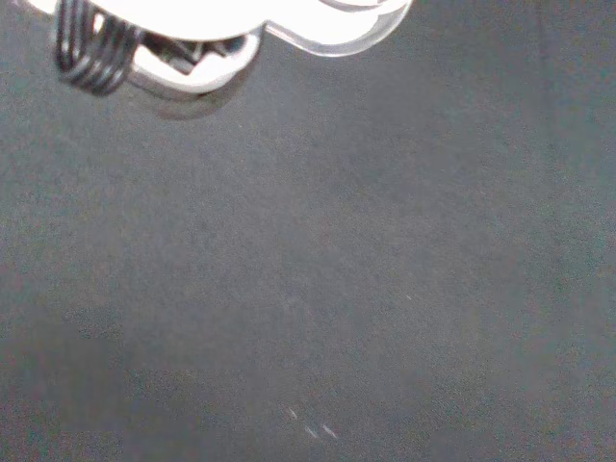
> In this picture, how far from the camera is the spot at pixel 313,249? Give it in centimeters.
The spot at pixel 313,249 sits about 24.1 cm away.
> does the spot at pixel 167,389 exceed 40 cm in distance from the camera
no
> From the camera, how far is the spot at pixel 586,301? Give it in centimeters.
Its depth is about 26.3 cm.
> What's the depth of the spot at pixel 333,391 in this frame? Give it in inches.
8.5 in from the camera.
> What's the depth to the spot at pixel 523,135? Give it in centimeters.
29.9 cm, roughly.
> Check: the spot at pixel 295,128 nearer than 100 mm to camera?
no
